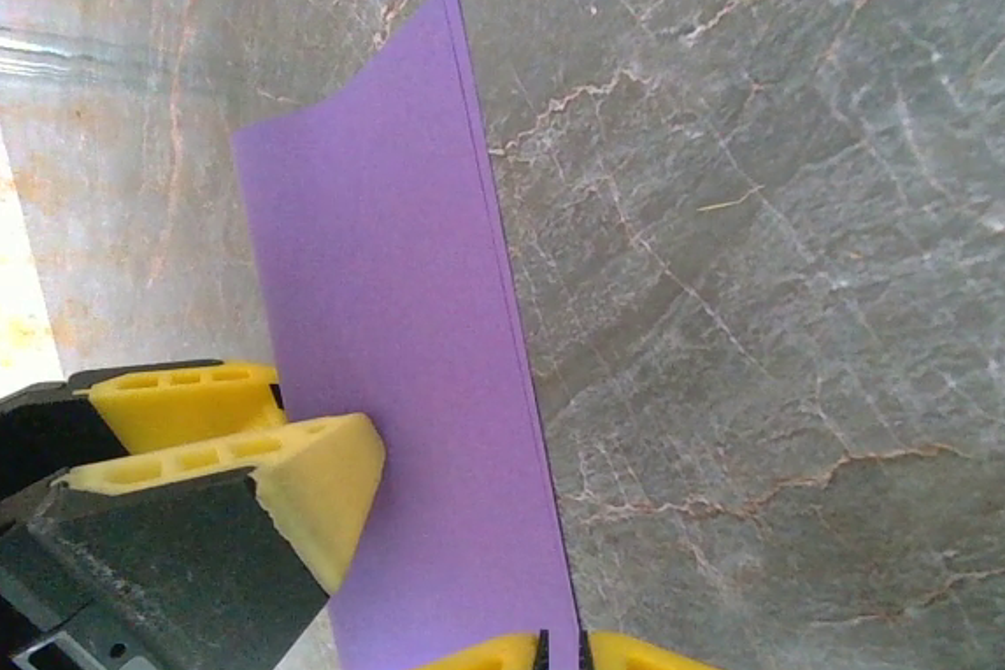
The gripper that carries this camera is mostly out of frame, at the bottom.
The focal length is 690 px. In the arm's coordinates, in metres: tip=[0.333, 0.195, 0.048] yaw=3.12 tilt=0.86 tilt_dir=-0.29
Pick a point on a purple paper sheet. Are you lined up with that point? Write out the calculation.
Purple paper sheet: at (370, 200)
Going straight down, the gripper lands at: (704, 588)
Error right in the picture ≈ -0.098 m
Error up in the picture ≈ 0.065 m
Picture right, in the arm's axes = (cos(yaw), sin(yaw)) = (cos(3.12), sin(3.12)) = (-1.000, 0.022)
Picture up, in the arm's axes = (-sin(yaw), cos(yaw)) = (-0.022, -1.000)
Move = error right × picture right + error up × picture up = -0.098 × (-1.000, 0.022) + 0.065 × (-0.022, -1.000) = (0.097, -0.067) m
New position = tip + move = (0.333, 0.195) + (0.097, -0.067) = (0.430, 0.128) m
Length of the move = √(0.097² + (-0.067)²) = 0.118 m
Lined up (within 0.02 m)? 0.118 ≥ 0.02, so no
